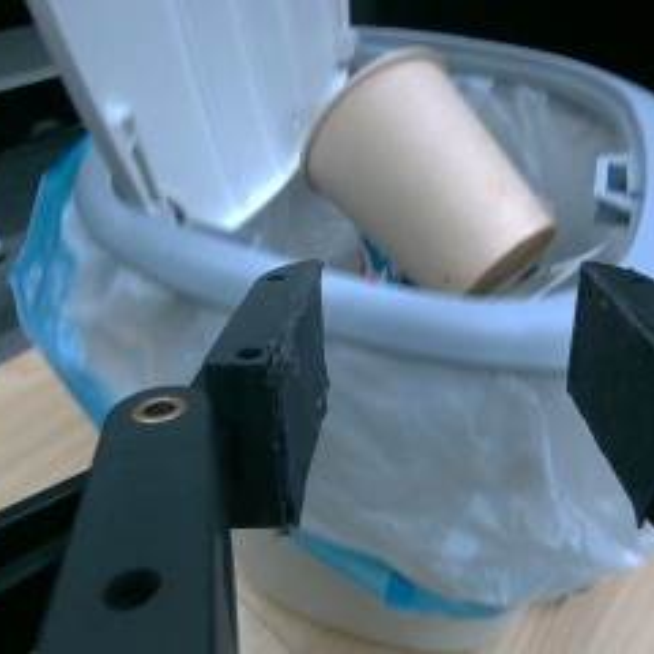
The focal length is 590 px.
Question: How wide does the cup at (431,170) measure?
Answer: 5.9 cm

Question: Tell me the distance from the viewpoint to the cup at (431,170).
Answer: 20.5 cm

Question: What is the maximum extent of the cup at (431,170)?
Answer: 9.0 cm

